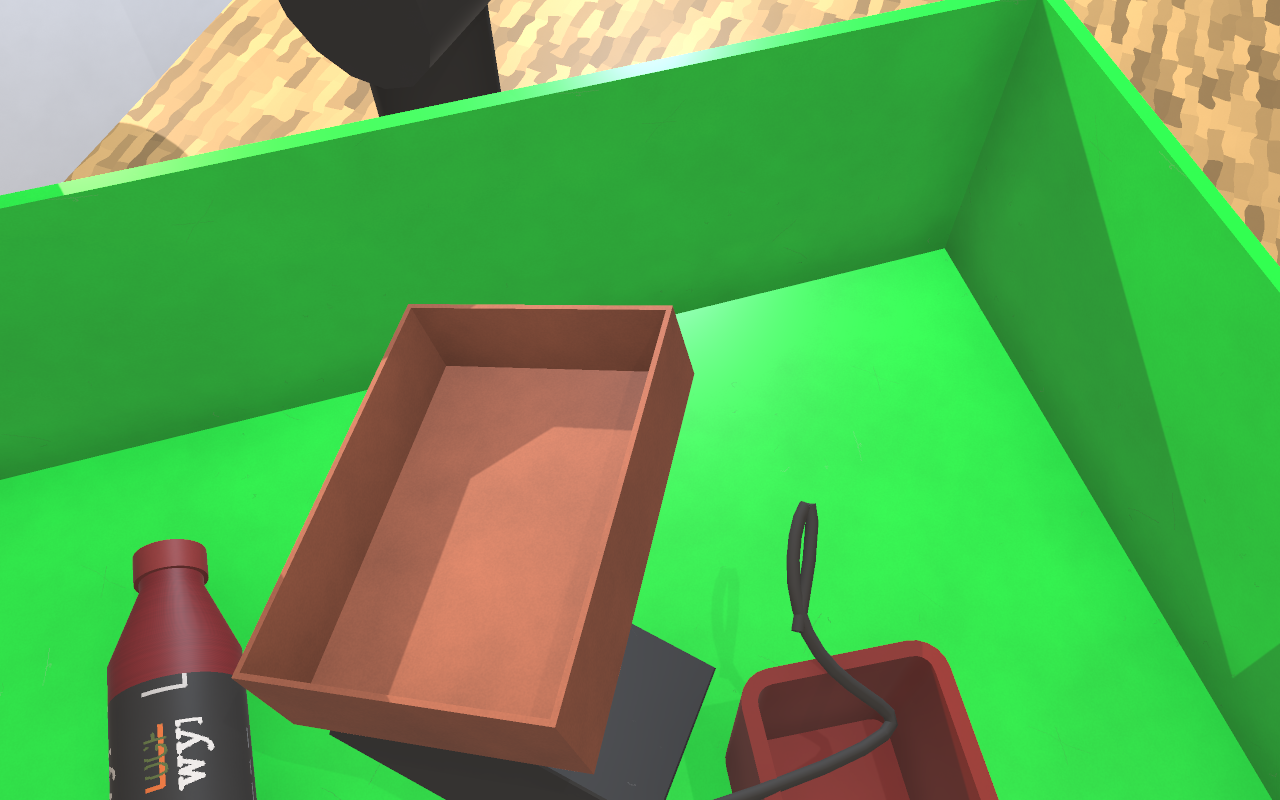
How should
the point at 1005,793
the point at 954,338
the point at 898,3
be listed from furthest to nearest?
the point at 898,3 > the point at 954,338 > the point at 1005,793

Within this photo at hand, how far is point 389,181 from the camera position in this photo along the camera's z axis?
0.421 metres

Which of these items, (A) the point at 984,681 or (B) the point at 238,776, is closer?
(B) the point at 238,776

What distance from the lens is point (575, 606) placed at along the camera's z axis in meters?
0.348

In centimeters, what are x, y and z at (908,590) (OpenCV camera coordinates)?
(12.3, 8.7, 47.3)

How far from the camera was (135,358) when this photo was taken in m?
0.463

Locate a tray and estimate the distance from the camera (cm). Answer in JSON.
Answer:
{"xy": [482, 534], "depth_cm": 37.6}

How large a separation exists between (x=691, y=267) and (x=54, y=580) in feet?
1.109

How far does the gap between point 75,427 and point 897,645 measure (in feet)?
1.273

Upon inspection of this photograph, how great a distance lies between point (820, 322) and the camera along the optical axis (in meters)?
0.554

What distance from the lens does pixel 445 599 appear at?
362mm

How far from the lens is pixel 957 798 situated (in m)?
0.364

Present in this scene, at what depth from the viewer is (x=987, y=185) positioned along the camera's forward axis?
1.706 ft

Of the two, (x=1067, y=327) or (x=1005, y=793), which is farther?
(x=1067, y=327)

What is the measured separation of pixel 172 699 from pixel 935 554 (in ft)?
1.092

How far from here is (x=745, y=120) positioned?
1.481ft

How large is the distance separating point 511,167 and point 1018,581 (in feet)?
0.968

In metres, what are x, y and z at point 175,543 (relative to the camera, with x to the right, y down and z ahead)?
(-0.201, 0.062, 0.445)
